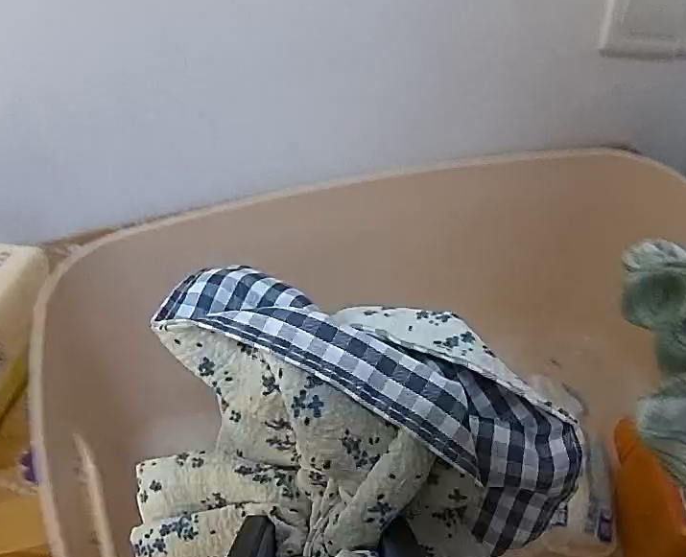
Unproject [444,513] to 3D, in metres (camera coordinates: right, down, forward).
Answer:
(0.018, 0.042, 0.122)

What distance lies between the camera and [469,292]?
0.375 metres

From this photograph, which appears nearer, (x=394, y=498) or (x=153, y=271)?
(x=394, y=498)

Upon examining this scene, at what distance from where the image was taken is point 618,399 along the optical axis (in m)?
0.347

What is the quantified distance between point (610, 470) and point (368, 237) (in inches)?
6.24

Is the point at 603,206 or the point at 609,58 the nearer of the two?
the point at 603,206

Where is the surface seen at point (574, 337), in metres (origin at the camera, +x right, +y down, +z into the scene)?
(0.127, 0.031, 0.378)

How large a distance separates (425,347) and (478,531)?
36 millimetres

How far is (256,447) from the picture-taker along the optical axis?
12.7 cm

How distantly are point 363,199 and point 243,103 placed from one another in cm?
18.8

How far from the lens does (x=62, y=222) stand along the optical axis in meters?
0.461

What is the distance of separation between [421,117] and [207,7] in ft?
0.631

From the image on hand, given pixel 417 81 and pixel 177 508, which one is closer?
pixel 177 508

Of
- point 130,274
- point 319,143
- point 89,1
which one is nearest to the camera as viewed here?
point 130,274

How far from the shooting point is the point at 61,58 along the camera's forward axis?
0.395m

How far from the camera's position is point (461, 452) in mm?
112

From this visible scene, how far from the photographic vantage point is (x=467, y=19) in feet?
1.655

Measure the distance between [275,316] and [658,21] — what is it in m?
0.566

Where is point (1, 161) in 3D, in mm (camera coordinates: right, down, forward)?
(-215, -80, 413)

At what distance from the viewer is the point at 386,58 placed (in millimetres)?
497

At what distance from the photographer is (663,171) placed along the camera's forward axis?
1.030 ft

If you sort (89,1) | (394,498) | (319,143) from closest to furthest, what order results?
(394,498)
(89,1)
(319,143)

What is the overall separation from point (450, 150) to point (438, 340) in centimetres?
46.0
